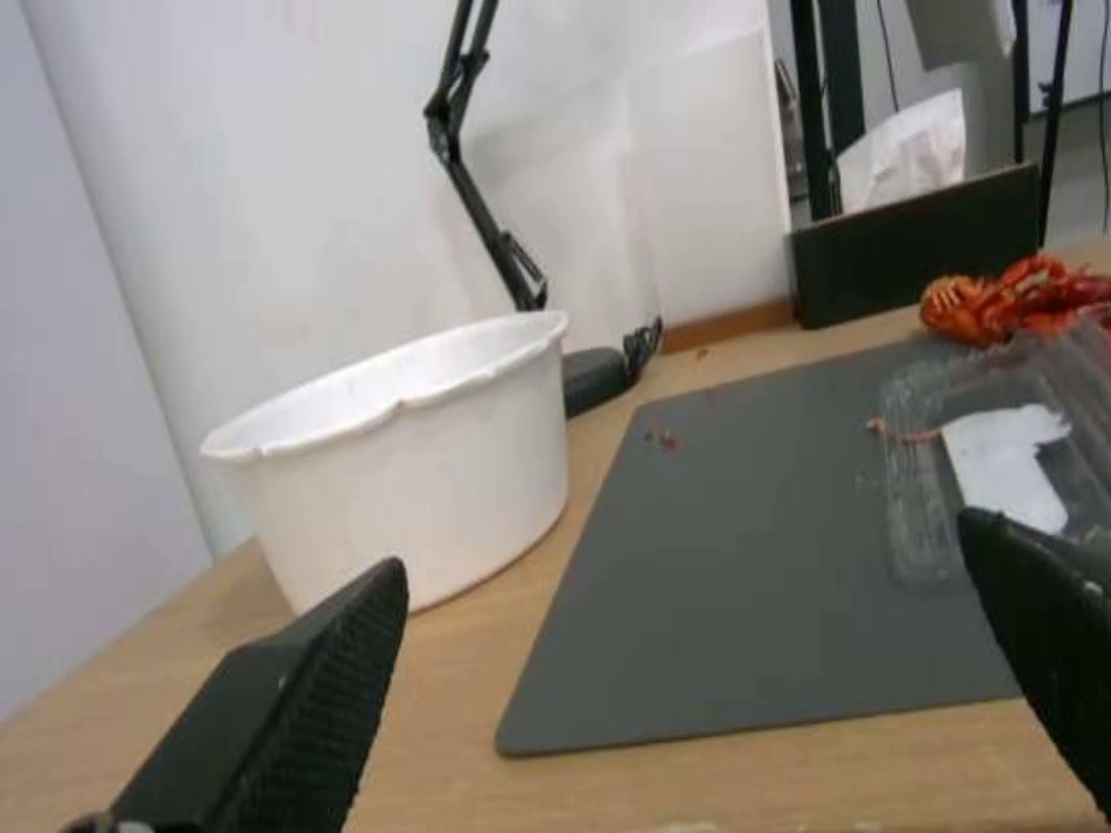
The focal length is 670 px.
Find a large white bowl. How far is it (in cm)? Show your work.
Location: (420, 455)
Opposite edges: (258, 537), (563, 417)
Span in the image = sqrt((563 - 258)**2 + (537 - 417)**2) = 328 px
True span ~ 18.2 cm
Distance from the camera = focal length * true span / span in the image = 670 * 18.2 / 328 = 37.2 cm
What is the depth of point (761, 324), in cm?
76.9
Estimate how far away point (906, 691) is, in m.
0.226
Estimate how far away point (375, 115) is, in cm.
83.4
